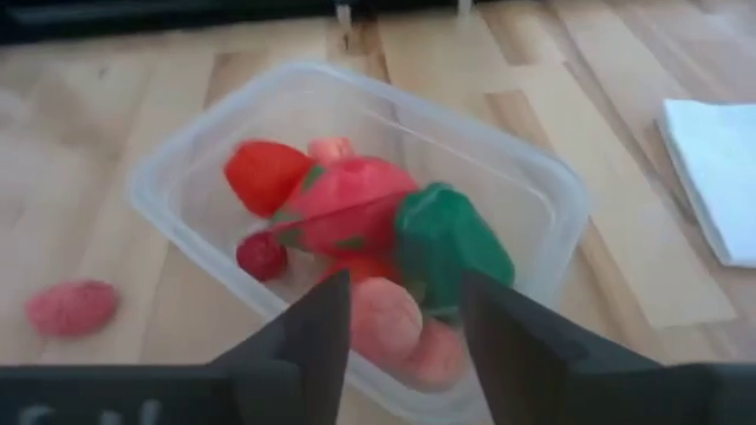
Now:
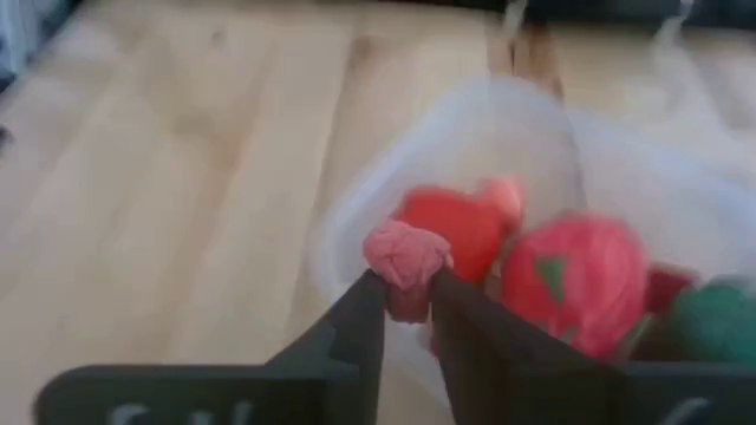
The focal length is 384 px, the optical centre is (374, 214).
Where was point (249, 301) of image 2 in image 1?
[131, 249]
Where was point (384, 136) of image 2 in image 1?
[240, 118]
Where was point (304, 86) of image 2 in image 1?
[176, 95]
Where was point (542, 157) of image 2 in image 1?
[365, 110]
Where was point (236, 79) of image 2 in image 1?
[119, 100]
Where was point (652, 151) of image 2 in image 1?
[451, 90]
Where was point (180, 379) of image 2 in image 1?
on the gripper
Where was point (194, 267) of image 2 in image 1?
[85, 236]
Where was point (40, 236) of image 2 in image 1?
out of view
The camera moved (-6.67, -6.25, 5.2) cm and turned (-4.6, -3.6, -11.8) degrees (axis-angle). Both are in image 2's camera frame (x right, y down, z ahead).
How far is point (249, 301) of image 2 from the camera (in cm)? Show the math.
Match in image 1: (131, 249)
Lens distortion: small
Without the rotation = (131, 249) rotated by (4.6, 3.6, 11.8) degrees = (164, 171)
Disparity in y = 171 − 301 = -130 px
Pixels from centre = 171 − 214 = -43 px
Depth = (focal length × move down − pixels from centre × move ahead) / disparity = (384 × (-6.25) − (-43) × 5.2) / (-130) = (-2400 − (-223.6)) / (-130) = -2176.4 / (-130) = 16.7 cm
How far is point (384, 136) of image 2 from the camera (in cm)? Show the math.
Match in image 1: (240, 118)
Lens distortion: small
Without the rotation = (240, 118) rotated by (4.6, 3.6, 11.8) degrees = (289, 63)
Disparity in x = 289 − 384 = -95 px
Pixels from centre = 289 − 374 = -85 px
Depth = (focal length × move right − pixels from centre × move ahead) / disparity = (384 × (-6.67) − (-85) × 5.2) / (-95) = (-2561.28 − (-442)) / (-95) = -2119.28 / (-95) = 22.3 cm
